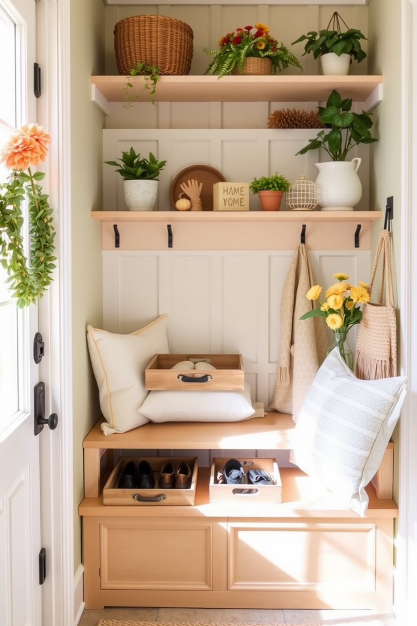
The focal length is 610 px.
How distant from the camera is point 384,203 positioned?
2.50 meters

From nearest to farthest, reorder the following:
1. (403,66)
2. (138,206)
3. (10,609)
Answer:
(10,609)
(403,66)
(138,206)

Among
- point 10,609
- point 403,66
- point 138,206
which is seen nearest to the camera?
point 10,609

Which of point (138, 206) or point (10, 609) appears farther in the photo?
point (138, 206)

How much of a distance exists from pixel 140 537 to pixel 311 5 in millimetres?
2405

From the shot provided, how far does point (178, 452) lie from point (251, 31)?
1.93 meters

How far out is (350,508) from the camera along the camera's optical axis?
2297 mm

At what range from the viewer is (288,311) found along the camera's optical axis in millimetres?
2691

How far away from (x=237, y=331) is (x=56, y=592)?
1300 millimetres

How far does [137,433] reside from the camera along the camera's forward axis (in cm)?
246

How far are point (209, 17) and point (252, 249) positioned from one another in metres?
1.08

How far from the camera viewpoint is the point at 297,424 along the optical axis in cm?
240

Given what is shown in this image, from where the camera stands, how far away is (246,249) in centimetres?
277

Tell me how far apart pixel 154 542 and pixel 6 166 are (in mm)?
1523

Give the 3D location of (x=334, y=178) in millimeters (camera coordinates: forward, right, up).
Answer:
(2557, 532, 564)

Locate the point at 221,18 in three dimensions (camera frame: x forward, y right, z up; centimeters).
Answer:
(277, 6, 134)

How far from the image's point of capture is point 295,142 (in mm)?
2753

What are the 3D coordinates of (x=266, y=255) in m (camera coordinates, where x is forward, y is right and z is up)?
(2.77, 0.26, 0.26)

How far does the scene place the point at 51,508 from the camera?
2.07 m

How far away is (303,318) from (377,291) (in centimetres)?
36

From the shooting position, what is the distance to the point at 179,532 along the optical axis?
2.34 metres

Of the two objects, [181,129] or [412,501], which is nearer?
[412,501]

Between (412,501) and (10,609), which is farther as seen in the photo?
(412,501)
